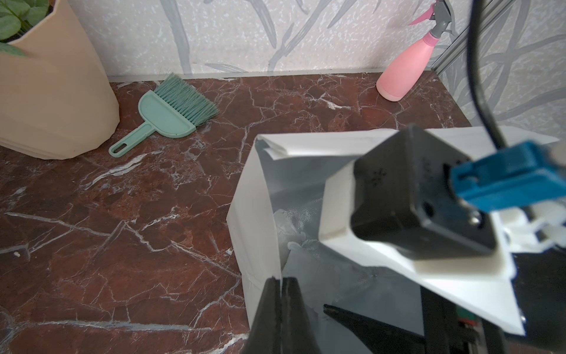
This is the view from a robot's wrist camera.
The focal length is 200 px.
Measured against the claw, the green brush at (x=174, y=108) lies left.
In the end effector's frame, the green brush at (x=174, y=108)'s up/down displacement from the approach line is 22 millimeters up.
